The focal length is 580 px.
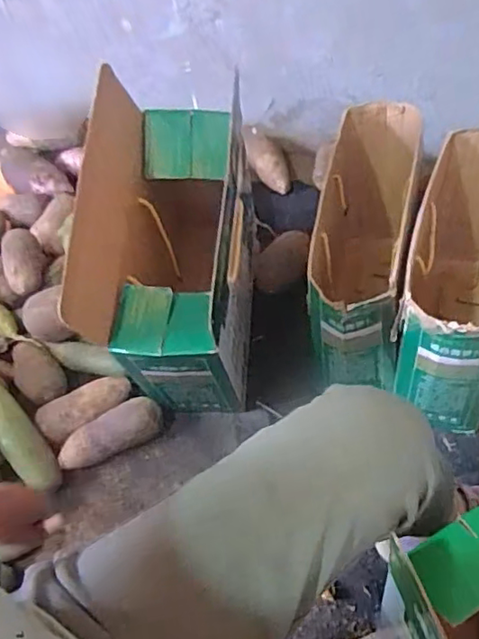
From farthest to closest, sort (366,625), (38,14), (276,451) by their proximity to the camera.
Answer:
1. (38,14)
2. (366,625)
3. (276,451)

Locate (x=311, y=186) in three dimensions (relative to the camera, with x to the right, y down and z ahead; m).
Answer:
(0.155, -0.257, 1.234)

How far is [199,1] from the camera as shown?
112.4 centimetres

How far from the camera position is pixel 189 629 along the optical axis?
1.330ft

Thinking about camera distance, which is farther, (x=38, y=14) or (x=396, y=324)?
(x=38, y=14)

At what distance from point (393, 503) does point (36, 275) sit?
2.736ft

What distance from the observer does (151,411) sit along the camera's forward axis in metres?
0.919

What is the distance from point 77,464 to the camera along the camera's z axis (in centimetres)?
88.9

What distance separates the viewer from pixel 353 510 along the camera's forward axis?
0.370 meters

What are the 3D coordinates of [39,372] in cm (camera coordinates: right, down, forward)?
(-32.1, 9.8, 100.7)

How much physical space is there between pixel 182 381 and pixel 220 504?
40.4 cm

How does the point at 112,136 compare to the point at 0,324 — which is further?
the point at 0,324

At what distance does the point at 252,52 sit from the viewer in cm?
117.6

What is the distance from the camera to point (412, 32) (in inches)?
42.70

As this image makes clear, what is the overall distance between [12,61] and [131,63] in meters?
0.259

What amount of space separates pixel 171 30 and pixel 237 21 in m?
0.127

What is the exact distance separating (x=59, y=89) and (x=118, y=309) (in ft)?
2.622

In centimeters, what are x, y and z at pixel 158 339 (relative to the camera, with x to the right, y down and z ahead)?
(-9.2, 3.1, 71.4)

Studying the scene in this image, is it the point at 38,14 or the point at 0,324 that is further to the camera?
the point at 38,14

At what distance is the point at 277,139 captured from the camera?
1.286 m

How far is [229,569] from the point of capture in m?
0.398

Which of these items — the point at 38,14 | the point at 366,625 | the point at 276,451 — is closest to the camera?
the point at 276,451

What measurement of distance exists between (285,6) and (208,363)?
69.8 cm
